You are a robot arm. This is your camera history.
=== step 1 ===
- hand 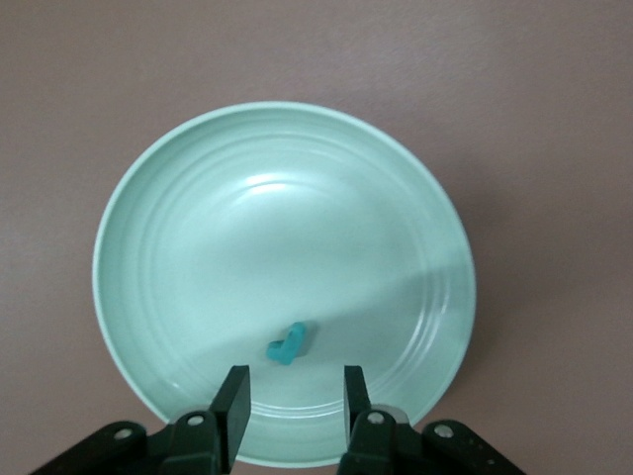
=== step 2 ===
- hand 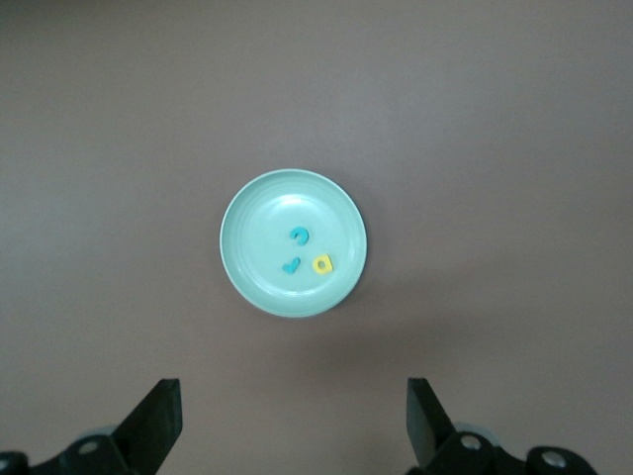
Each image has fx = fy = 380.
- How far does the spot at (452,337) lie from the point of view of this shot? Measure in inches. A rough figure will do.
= 21
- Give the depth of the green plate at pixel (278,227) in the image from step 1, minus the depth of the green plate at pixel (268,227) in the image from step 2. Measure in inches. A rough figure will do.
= -13
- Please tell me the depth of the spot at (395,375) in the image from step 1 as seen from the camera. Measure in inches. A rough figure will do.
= 8
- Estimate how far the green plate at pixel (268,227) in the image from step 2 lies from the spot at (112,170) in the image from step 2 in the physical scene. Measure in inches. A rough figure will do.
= 10
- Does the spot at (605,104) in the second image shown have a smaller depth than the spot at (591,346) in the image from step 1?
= Nope
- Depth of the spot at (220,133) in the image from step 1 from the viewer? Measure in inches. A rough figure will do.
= 7
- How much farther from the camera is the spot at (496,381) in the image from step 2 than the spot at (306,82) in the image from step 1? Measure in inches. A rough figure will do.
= 13
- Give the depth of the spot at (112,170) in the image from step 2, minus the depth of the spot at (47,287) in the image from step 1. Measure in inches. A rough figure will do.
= 13
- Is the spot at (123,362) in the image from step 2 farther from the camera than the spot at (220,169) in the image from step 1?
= Yep
